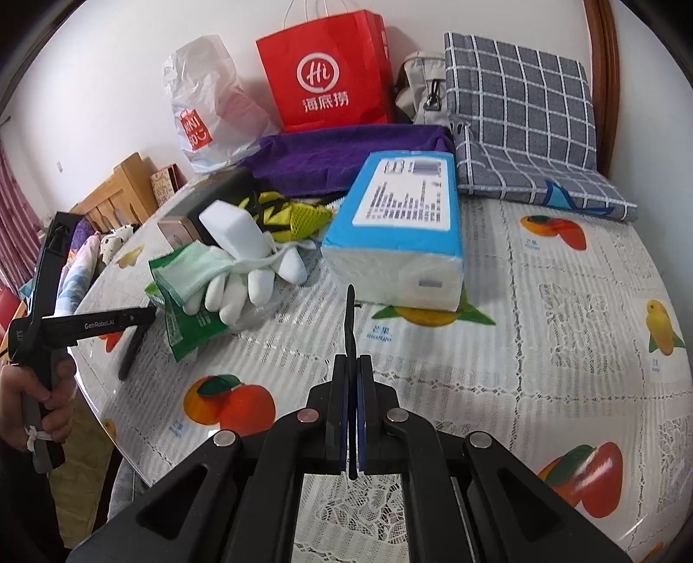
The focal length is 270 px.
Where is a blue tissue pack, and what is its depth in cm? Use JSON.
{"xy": [393, 241], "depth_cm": 15.6}
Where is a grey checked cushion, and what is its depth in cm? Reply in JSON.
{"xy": [520, 110], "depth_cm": 27.2}
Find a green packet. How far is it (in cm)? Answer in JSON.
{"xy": [186, 331], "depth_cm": 18.5}
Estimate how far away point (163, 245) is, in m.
0.35
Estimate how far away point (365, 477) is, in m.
0.12
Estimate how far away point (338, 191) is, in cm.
29.3
